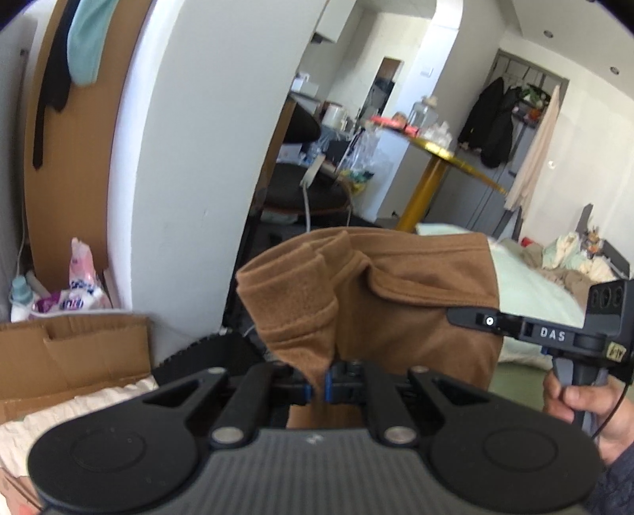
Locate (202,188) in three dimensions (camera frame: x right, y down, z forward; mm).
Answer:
(-210, -150, 496)

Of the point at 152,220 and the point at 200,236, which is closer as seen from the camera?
the point at 152,220

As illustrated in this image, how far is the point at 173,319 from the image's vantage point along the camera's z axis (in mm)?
619

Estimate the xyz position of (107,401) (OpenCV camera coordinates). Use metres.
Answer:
(-0.455, 0.281, 0.475)

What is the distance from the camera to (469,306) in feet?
0.55

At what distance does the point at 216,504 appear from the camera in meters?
0.04

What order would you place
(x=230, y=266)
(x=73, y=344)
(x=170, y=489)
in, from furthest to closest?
1. (x=230, y=266)
2. (x=73, y=344)
3. (x=170, y=489)

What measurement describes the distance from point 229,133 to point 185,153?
0.09 metres

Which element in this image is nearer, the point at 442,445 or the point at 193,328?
the point at 442,445

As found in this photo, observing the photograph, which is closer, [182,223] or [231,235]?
[182,223]

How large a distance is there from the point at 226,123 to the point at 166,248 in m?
0.26

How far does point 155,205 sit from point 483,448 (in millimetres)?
531

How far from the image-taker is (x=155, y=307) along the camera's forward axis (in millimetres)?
564

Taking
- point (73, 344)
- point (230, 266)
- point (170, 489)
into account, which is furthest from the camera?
point (230, 266)

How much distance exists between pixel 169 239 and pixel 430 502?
1.850 feet

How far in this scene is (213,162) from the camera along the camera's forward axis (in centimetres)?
48.1

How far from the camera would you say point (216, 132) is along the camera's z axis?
44.9cm

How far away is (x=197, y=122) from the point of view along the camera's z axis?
414mm

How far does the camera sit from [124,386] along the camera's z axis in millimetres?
535

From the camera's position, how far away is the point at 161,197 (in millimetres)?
449

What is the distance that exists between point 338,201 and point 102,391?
895mm

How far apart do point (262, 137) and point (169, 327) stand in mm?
466

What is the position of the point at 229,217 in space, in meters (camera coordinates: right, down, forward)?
(-0.179, -0.109, 0.576)
